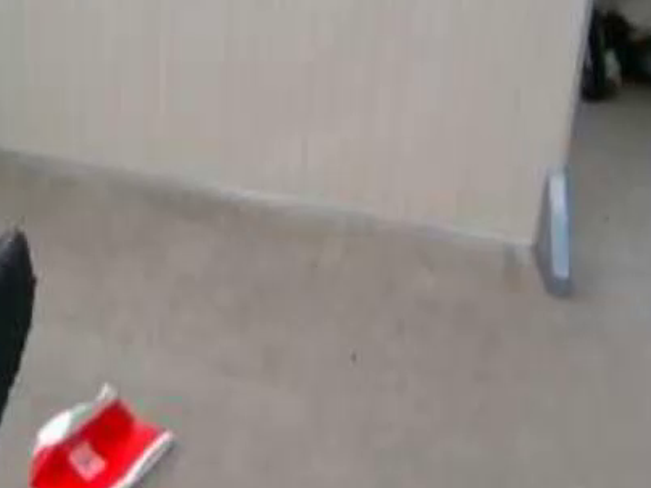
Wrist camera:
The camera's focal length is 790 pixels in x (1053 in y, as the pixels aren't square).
What's the depth of the point at (580, 216) in this frame? I need it in feet.

Approx. 5 ft.

In terms of distance from the camera, does the point at (129, 12) exceed the carton @ (94, 463)? Write 1 for yes and 0 for no.

1

What distance separates the point at (632, 363) from the camera? I need it in feet.

Approx. 4 ft.

Quick one: depth of the point at (13, 41)? I need it in feet.

Approx. 4 ft.

At what distance from the camera does the point at (632, 118) appear? I need it in feet.

Approx. 7 ft.

Which is nearer to us in this shot, the point at (418, 458) or the point at (36, 90)?

The point at (418, 458).

Between the point at (129, 12) and the carton @ (94, 463), what's the distance? I need it in feet.

Approx. 2 ft.

